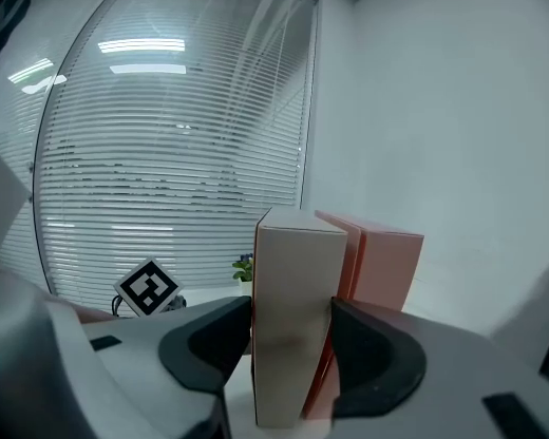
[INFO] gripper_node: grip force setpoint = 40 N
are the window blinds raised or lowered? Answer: The blinds are lowered over the window.
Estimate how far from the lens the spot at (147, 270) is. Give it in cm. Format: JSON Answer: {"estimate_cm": 17.3}
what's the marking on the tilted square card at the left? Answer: It has a black and white blocky pattern, like a fiducial marker.
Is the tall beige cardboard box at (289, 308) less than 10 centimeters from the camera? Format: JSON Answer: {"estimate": true}
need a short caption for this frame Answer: A gripper's dark-tipped fingers around upright boxes in front of a window with blinds.
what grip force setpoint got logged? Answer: 40 N
